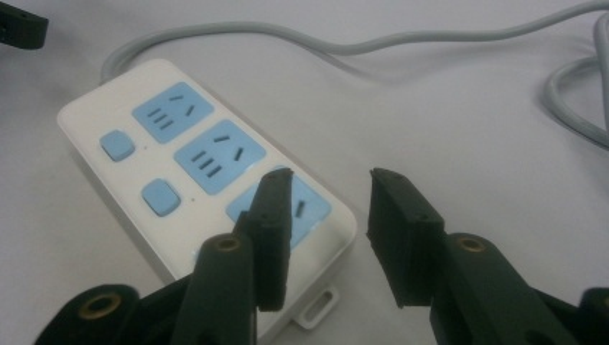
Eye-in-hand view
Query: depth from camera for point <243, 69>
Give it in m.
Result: 0.228 metres.
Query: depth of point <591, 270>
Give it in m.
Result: 0.149 metres.
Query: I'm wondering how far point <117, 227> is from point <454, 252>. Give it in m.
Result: 0.163 metres.
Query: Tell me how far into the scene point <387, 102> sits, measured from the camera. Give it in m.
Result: 0.208 metres.
